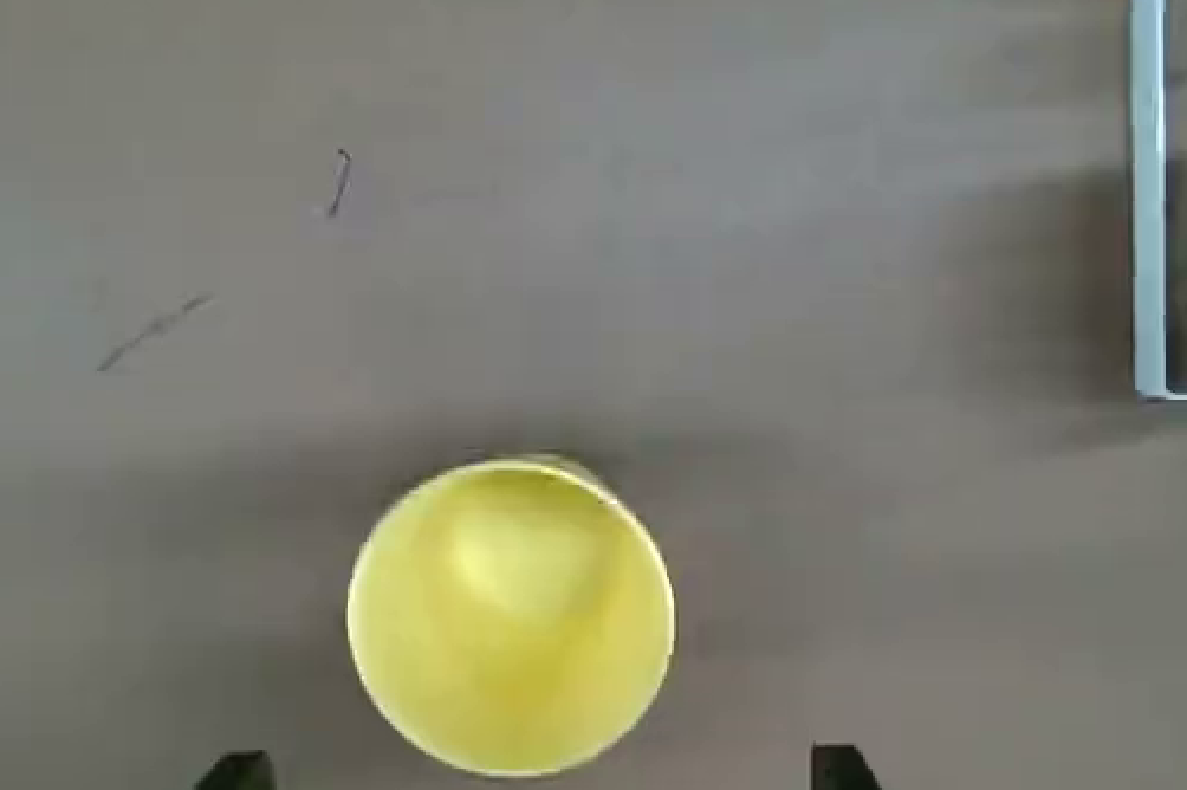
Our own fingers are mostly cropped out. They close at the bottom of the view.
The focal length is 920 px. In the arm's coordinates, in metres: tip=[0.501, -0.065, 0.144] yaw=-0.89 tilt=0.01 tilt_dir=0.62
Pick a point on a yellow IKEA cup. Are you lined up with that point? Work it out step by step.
Yellow IKEA cup: at (509, 613)
Spot straight below the gripper: (575, 562)
Gap right in the image ≈ -0.021 m
Gap up in the image ≈ -0.016 m
Image right, in the arm's axes = (cos(yaw), sin(yaw)) = (cos(-0.89), sin(-0.89)) = (0.629, -0.777)
Image up, in the arm's axes = (-sin(yaw), cos(yaw)) = (0.777, 0.629)
Move = gap right · image right + gap up · image up = -0.021 · (0.629, -0.777) + (-0.016) · (0.777, 0.629) = (-0.026, 0.006) m
Goal = tip + move = (0.501, -0.065) + (-0.026, 0.006) = (0.475, -0.059) m
Distance to move = √((-0.026)² + 0.006²) = 0.027 m
Lined up (within 0.02 m)? 0.027 ≥ 0.02, so no
